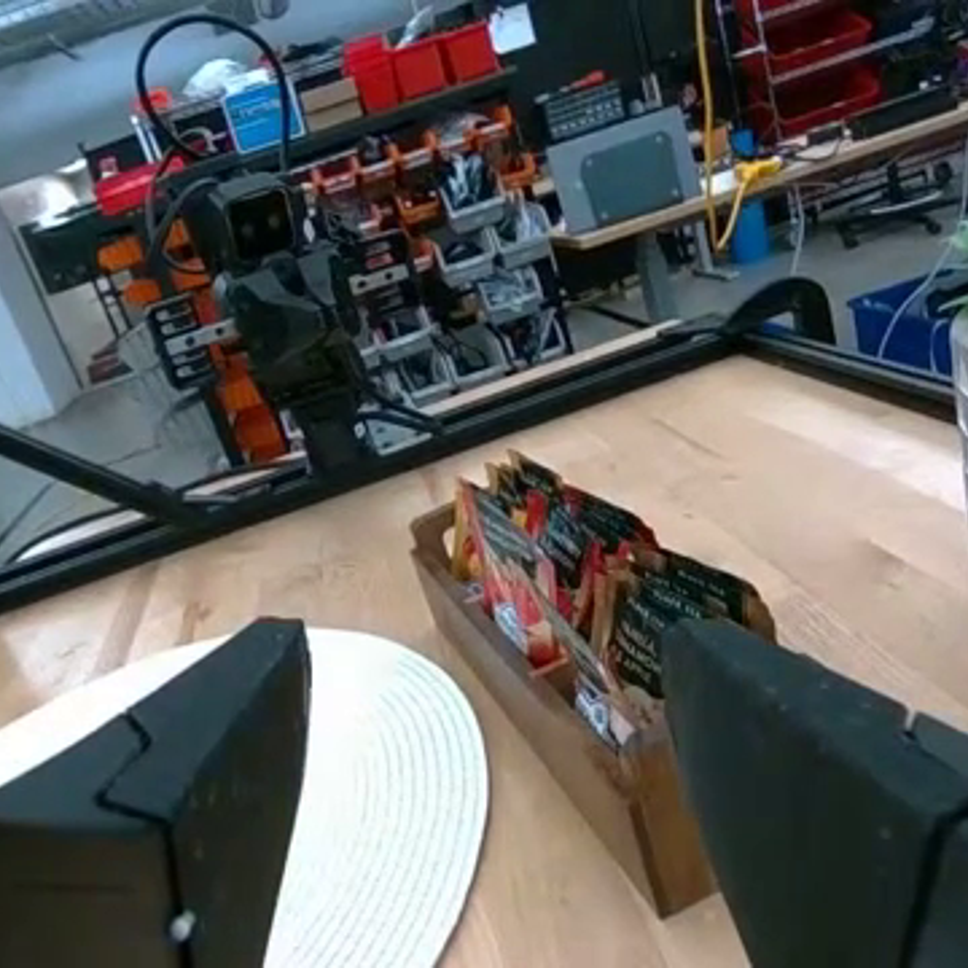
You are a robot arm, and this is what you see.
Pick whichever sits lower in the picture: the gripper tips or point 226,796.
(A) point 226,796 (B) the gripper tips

A

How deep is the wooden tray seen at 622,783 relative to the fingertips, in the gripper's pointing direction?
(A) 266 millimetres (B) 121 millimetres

B

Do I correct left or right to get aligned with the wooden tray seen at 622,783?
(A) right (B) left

A

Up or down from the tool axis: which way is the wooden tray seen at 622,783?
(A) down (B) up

A

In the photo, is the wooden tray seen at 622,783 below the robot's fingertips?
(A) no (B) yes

B

